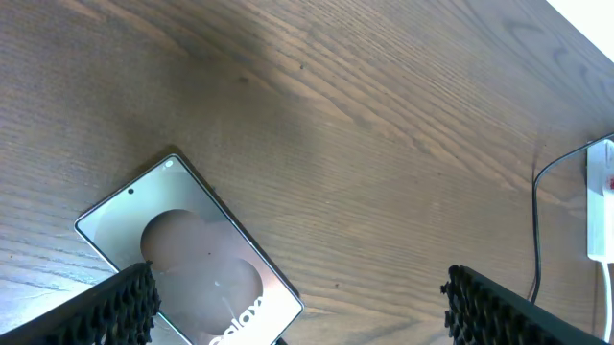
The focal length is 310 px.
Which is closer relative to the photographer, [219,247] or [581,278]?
[219,247]

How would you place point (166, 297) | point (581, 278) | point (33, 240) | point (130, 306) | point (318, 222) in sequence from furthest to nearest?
point (581, 278) → point (318, 222) → point (166, 297) → point (33, 240) → point (130, 306)

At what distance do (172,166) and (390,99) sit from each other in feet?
0.769

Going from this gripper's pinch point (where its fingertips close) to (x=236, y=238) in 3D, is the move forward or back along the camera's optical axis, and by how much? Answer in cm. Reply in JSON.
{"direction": "forward", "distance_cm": 14.5}

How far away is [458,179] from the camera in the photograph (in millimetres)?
379

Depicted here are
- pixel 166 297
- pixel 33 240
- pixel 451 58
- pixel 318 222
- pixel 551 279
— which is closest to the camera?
pixel 33 240

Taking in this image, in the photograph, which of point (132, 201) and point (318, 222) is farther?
point (318, 222)

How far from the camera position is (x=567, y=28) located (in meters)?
0.562

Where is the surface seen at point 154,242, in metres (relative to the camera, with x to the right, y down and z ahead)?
(-0.110, 0.049, 0.220)

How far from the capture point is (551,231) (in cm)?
46.7

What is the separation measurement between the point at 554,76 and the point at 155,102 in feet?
2.008

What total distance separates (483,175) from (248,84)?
1.046 ft

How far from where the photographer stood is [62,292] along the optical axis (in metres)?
0.195

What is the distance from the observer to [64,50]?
8.18 inches

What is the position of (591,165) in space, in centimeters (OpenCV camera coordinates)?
(49.1, -1.4, 53.7)

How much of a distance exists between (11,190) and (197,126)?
0.118m

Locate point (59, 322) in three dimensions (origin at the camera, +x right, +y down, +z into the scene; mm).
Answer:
(-50, 30, 62)

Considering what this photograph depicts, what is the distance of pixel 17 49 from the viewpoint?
196 millimetres

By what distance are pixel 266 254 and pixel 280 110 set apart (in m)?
0.125

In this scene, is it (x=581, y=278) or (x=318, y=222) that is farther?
(x=581, y=278)

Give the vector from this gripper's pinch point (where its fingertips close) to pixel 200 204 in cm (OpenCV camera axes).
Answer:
(-8.0, -1.1, 13.4)

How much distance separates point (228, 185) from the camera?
0.250 meters

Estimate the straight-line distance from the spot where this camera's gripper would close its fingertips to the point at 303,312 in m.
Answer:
0.194

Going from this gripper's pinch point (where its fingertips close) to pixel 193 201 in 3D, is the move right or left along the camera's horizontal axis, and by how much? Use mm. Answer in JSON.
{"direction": "left", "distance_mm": 84}

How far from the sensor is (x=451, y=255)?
14.23 inches

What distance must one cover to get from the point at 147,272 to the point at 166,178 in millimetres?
137

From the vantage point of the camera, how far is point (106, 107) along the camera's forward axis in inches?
8.49
